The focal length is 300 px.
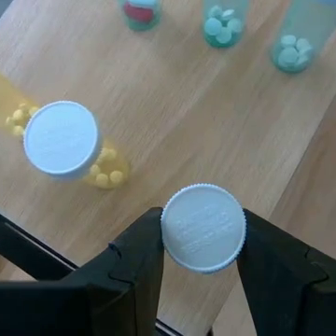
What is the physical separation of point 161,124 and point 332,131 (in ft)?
0.715

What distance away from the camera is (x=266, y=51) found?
167 mm

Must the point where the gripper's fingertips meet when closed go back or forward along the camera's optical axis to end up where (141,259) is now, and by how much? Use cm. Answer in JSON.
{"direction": "back", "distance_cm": 4.1}

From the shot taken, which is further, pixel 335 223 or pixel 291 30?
pixel 335 223

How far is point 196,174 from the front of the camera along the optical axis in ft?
0.518

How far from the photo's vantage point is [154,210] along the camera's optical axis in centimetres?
10.3

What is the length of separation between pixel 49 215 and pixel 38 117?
0.072 meters

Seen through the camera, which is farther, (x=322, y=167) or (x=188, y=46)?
(x=322, y=167)

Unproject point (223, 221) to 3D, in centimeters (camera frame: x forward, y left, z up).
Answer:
(9.1, -1.7, -1.6)

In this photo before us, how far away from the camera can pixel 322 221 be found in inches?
11.24

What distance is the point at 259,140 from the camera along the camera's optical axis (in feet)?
0.519

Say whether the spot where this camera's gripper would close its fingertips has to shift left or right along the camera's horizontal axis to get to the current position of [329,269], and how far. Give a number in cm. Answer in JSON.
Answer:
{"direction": "right", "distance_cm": 2.2}

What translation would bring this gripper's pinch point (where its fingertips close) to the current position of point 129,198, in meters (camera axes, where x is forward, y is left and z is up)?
(0.050, 0.033, 0.004)

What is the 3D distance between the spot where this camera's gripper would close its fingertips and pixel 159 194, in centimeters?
5.2

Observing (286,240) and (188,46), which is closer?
(286,240)

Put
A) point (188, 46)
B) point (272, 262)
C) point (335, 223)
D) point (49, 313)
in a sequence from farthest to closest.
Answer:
point (335, 223) > point (188, 46) > point (272, 262) > point (49, 313)

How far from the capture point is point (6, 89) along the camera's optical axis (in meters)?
0.135

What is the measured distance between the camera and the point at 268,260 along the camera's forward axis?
75 millimetres

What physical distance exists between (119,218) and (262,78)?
108 millimetres

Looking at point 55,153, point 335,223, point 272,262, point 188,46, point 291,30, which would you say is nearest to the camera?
point 272,262

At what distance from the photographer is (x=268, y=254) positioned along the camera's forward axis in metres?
0.075

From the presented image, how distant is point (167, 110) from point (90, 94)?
0.148 feet

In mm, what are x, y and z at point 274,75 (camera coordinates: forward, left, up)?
(164, -59, 50)

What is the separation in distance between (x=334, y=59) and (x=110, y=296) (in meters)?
0.175

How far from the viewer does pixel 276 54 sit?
161mm

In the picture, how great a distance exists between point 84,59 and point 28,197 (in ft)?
0.276

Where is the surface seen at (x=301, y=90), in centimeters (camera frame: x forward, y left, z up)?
(16.1, -7.2, 4.2)
